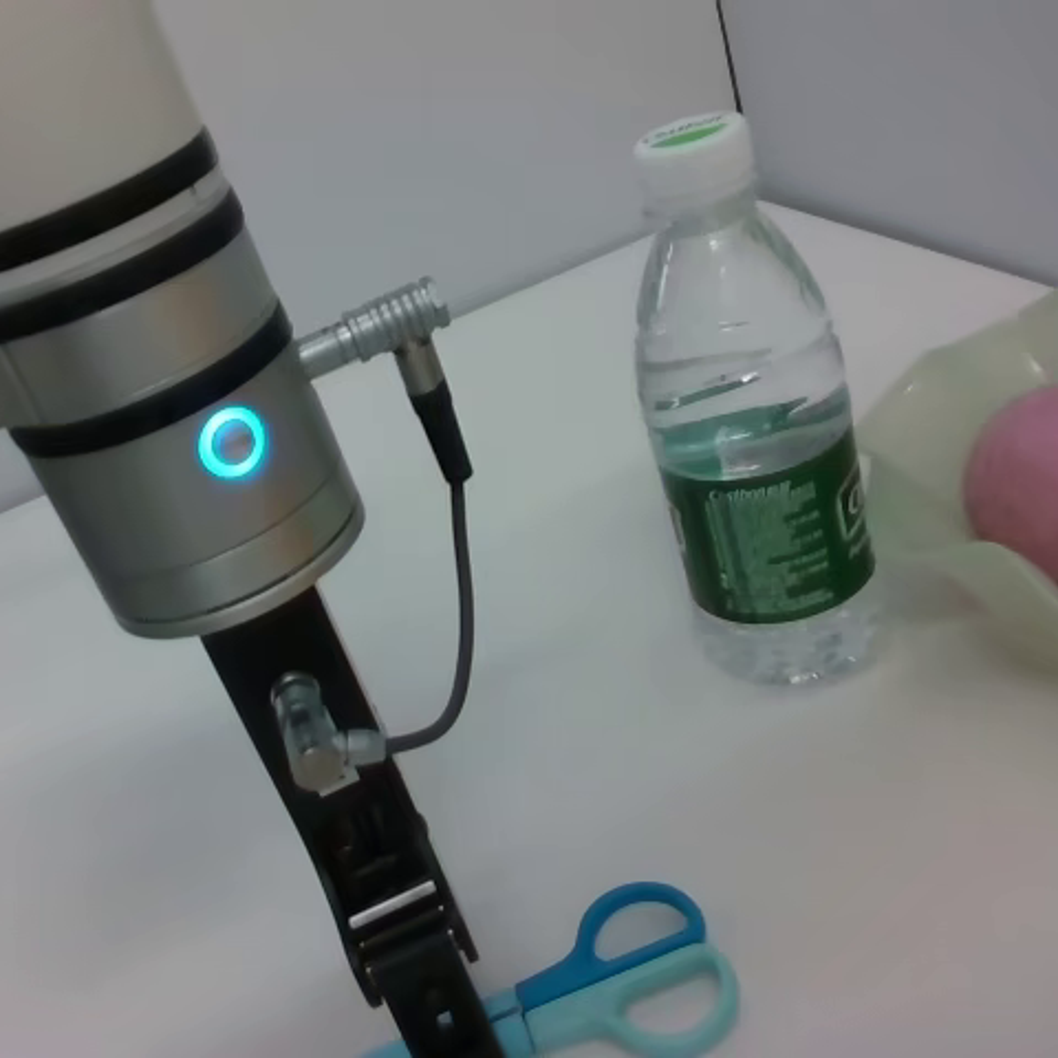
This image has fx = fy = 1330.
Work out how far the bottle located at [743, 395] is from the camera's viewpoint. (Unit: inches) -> about 15.2 inches
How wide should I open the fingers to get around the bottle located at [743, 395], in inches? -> about 2.3 inches
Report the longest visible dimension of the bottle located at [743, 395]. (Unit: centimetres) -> about 17.8 centimetres
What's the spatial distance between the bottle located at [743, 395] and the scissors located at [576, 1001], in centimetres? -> about 17.4 centimetres
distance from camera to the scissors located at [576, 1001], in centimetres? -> about 34.7 centimetres
